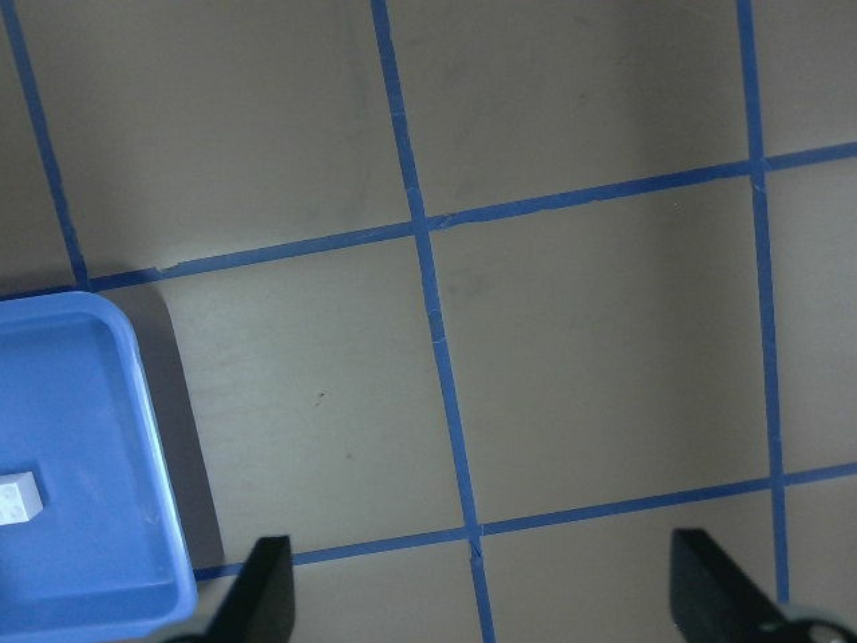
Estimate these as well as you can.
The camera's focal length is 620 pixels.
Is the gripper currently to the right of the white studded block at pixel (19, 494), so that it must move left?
Yes.
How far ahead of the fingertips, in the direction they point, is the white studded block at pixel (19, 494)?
I'd say 28.7cm.
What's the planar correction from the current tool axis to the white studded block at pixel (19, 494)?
It's 31.7cm to the left and 10.3cm down in the gripper's frame.
